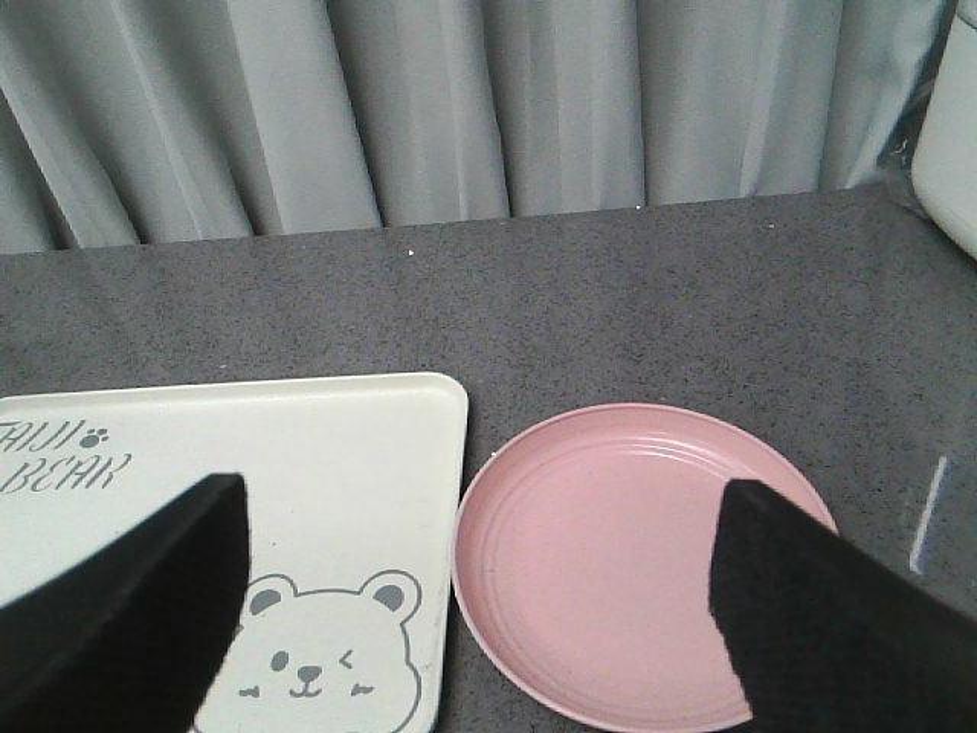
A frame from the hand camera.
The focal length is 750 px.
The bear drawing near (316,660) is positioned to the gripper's left.
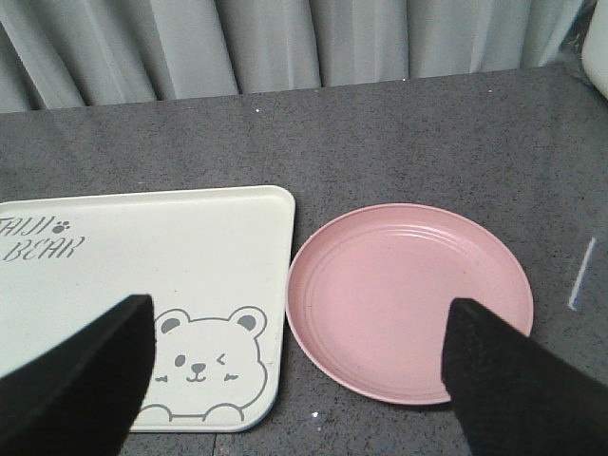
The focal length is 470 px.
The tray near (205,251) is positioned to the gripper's left.
